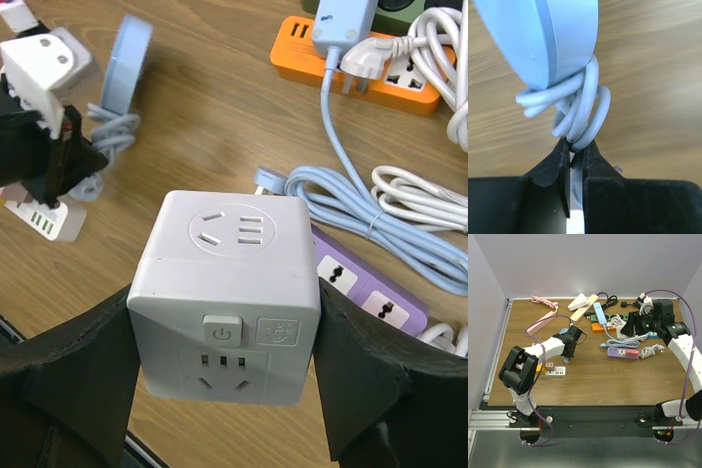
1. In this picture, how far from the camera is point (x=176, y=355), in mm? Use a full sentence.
From the viewpoint of this photo, point (x=176, y=355) is 128 mm away.
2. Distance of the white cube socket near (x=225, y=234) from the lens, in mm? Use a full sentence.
The depth of the white cube socket near (x=225, y=234) is 135 mm.
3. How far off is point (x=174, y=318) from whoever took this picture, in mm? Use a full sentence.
Point (x=174, y=318) appears at a camera distance of 118 mm.
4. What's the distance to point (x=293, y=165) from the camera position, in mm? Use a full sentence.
The distance from the camera to point (x=293, y=165) is 386 mm.
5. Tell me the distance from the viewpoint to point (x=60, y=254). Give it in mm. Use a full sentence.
Point (x=60, y=254) appears at a camera distance of 496 mm.
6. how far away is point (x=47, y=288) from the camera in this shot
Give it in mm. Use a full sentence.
From the look of it, point (x=47, y=288) is 501 mm from the camera.
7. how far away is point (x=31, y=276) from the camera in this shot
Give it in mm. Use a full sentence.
Point (x=31, y=276) is at a depth of 513 mm.
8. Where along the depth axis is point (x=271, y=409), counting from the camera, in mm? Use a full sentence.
Point (x=271, y=409) has a depth from the camera of 380 mm.
